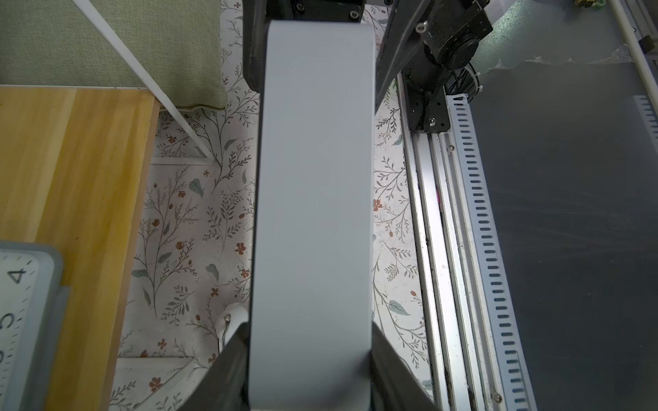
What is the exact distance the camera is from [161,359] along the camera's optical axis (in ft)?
1.032

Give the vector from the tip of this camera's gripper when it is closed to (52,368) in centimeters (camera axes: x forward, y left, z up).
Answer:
(7.3, 19.1, -6.4)

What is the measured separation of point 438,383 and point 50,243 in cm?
45.5

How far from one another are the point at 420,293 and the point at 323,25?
0.359 meters

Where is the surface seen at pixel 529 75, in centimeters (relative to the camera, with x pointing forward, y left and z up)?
(44.1, -41.6, 22.9)

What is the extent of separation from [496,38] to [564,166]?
264 millimetres

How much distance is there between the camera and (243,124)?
1.309ft

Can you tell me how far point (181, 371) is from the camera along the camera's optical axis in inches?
12.29

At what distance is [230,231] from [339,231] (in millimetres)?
319

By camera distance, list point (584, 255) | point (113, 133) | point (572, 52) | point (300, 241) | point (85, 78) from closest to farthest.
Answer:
point (300, 241) < point (113, 133) < point (85, 78) < point (584, 255) < point (572, 52)

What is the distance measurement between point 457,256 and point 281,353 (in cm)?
36.9

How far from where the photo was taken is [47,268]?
0.536 feet

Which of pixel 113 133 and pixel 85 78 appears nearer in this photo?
pixel 113 133

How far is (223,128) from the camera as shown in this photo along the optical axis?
398mm

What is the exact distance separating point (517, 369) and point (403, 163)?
0.320 m

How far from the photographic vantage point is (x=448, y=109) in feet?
1.356

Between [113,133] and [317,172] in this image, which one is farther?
[113,133]

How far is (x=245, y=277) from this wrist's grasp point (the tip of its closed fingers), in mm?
272

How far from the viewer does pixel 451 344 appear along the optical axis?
1.074ft

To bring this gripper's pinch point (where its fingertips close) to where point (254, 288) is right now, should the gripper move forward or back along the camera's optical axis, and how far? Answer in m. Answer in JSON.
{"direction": "back", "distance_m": 0.023}

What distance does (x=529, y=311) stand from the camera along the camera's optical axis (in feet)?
1.121

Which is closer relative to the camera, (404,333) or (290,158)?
(290,158)

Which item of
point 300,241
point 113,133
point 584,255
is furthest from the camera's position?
point 584,255

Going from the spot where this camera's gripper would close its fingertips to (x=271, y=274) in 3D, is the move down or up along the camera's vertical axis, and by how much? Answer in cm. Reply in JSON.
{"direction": "up", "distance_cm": 2.9}

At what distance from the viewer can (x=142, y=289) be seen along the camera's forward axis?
1.097ft

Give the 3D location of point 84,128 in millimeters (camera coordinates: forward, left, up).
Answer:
(213, 212, 65)

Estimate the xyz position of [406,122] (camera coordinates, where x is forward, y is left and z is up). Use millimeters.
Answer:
(407, -166, 135)
